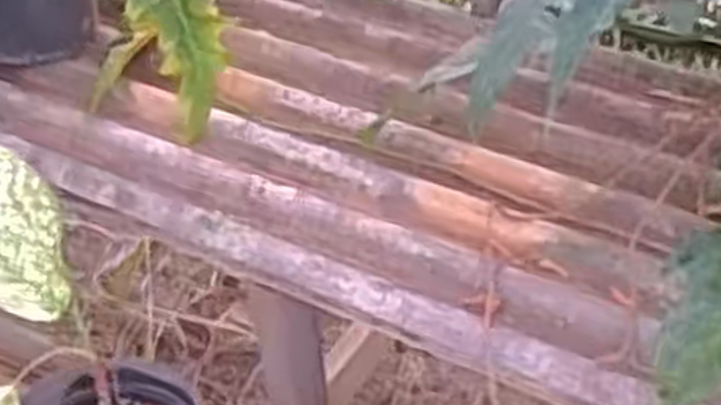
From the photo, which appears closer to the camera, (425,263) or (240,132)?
(425,263)

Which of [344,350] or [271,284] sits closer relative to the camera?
[271,284]

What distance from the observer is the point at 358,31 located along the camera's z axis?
4.962ft

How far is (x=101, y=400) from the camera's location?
122.2cm

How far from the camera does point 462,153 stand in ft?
4.249

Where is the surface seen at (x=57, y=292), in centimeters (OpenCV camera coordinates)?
(-29.8, 8.9, 114.3)

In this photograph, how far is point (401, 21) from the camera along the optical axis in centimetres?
154.3

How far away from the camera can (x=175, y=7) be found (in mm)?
1281

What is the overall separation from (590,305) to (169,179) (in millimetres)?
492

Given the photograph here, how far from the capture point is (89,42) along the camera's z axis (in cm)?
149.7

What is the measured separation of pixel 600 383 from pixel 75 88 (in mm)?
751

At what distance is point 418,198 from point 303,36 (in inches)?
13.30

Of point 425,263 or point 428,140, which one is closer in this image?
point 425,263

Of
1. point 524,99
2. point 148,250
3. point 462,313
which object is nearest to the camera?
point 462,313

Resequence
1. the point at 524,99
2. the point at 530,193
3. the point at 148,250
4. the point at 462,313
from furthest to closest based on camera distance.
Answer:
the point at 148,250 > the point at 524,99 > the point at 530,193 > the point at 462,313

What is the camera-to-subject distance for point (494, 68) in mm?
728

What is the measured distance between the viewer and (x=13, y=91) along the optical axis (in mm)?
1452

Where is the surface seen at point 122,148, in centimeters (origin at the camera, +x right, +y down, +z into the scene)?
(-27.7, -6.3, 135.6)

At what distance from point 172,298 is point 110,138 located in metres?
0.805

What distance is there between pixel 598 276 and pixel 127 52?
658 mm

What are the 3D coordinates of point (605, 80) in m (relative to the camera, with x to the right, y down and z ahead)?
(0.291, -0.146, 1.397)

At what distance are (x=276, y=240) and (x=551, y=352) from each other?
1.024 ft

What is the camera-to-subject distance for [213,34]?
1.298m
